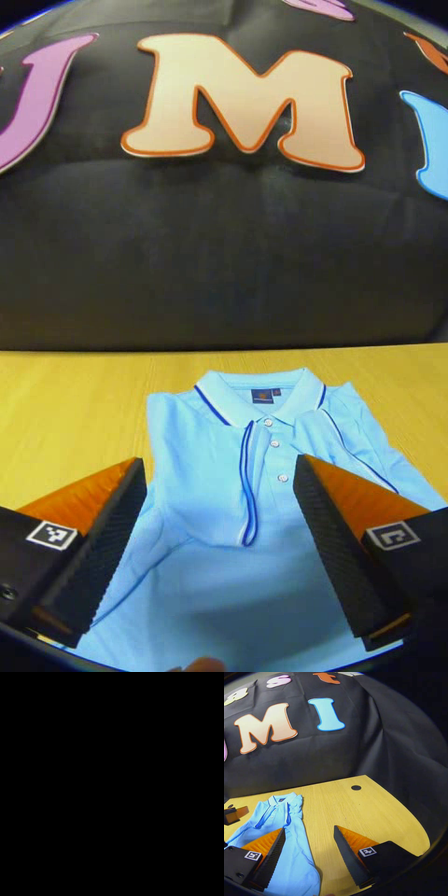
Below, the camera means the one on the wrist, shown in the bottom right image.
**Question:** How far is the shirt at (292, 855) from me, looking through this camera? Use a full sentence.
**Answer:** The distance between the camera and the shirt at (292, 855) comes out to 0.178 m.

**Question:** Checking: how far is pixel (328, 830) from my camera right now? Use a full sentence.
**Answer:** The distance from the camera to pixel (328, 830) is 0.273 m.

**Question:** How far into the scene is pixel (386, 829), counting from the camera? Use a full sentence.
**Answer:** Pixel (386, 829) is at a depth of 0.254 m.

**Question:** What's the straight distance from pixel (298, 803) over to the shirt at (292, 855)? Use a full sentence.
**Answer:** From pixel (298, 803) to the shirt at (292, 855) it is 0.241 m.

